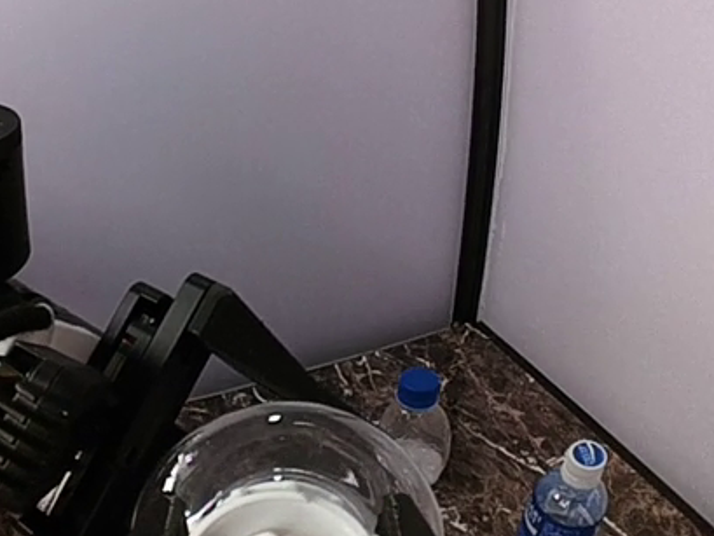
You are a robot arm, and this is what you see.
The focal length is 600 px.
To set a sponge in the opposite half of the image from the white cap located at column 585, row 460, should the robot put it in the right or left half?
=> left
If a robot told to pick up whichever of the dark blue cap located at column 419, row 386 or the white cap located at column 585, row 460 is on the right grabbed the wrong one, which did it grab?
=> the dark blue cap
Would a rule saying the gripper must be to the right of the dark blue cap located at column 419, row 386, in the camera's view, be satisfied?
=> no
